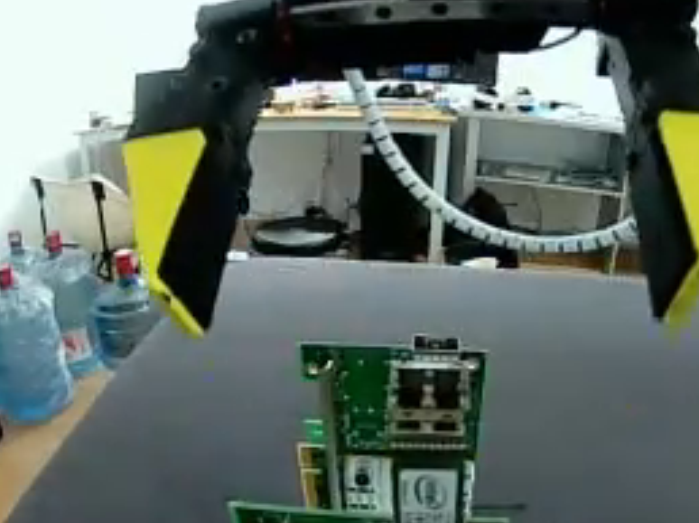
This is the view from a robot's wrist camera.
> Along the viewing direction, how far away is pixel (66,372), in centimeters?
About 172.3 centimeters from the camera.
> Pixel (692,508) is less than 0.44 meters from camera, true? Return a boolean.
true
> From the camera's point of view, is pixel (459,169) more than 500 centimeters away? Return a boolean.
false
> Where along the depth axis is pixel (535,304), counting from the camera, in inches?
Around 21.8 inches.
